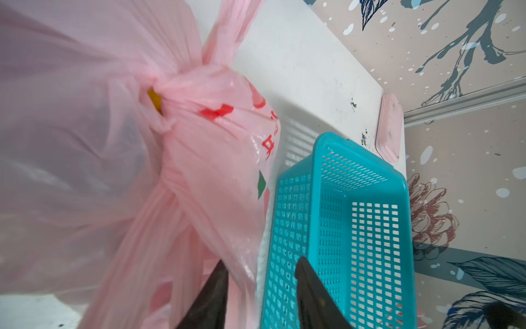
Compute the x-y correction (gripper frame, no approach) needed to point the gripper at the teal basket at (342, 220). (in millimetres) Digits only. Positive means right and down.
[+171, +188]

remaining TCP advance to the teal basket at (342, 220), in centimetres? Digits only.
22.9

